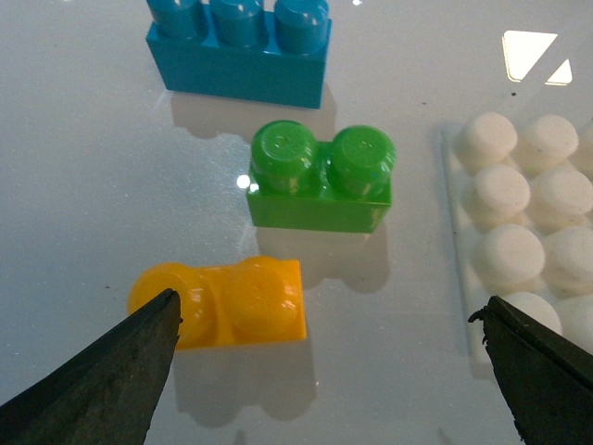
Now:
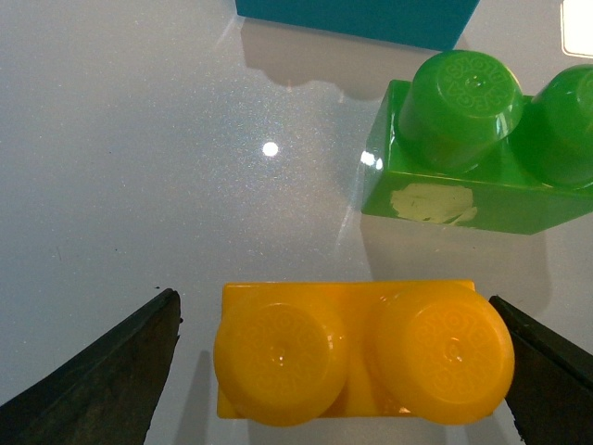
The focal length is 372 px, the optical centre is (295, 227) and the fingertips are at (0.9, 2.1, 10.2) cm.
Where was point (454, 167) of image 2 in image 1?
[285, 190]
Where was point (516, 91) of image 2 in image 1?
[310, 142]
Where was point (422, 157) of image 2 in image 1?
[269, 184]
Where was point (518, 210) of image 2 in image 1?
[346, 216]
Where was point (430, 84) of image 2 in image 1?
[258, 142]
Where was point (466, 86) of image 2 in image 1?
[277, 142]
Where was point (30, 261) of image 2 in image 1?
out of view
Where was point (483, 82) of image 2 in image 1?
[288, 139]
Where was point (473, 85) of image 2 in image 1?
[281, 142]
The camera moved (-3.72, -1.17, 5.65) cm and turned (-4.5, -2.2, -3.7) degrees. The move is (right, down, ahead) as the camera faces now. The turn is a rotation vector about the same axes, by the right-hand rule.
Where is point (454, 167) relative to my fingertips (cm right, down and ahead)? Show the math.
In image 1: (285, 190)
Lens distortion: small
With the camera's turn undone = (285, 190) rotated by (4.5, 2.2, 3.7) degrees = (303, 160)
Disparity in x = 303 - 454 = -151 px
Pixels from centre = 303 - 295 = 8 px
Depth = (focal length * move right - pixels from centre * move ahead) / disparity = (372 * (-3.72) - 8 * 5.65) / (-151) = (-1383.84 - 45.2) / (-151) = -1429.04 / (-151) = 9.5 cm
Right of the camera = (x - centre x) * depth / focal length = (454 - 295) * 9.5 / 372 = 4.1 cm
Down from the camera = (y - centre y) * depth / focal length = (167 - 227) * 9.5 / 372 = -1.5 cm
Offset = (right, down, depth) - fingertips = (4.1, -1.5, 9.5) - (0.9, 2.1, 10.2) = (3.2, -3.6, -0.7) cm
Between the fingers? no
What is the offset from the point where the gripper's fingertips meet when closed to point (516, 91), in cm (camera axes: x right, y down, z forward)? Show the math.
In image 1: (310, 142)
Lens distortion: small
With the camera's turn undone = (310, 142) rotated by (4.5, 2.2, 3.7) degrees = (331, 112)
Disparity in x = 331 - 516 = -185 px
Pixels from centre = 331 - 295 = 36 px
Depth = (focal length * move right - pixels from centre * move ahead) / disparity = (372 * (-3.72) - 36 * 5.65) / (-185) = (-1383.84 - 203.4) / (-185) = -1587.24 / (-185) = 8.6 cm
Right of the camera = (x - centre x) * depth / focal length = (516 - 295) * 8.6 / 372 = 5.1 cm
Down from the camera = (y - centre y) * depth / focal length = (91 - 227) * 8.6 / 372 = -3.1 cm
Offset = (right, down, depth) - fingertips = (5.1, -3.1, 8.6) - (0.9, 2.1, 10.2) = (4.2, -5.2, -1.6) cm
Between the fingers? no
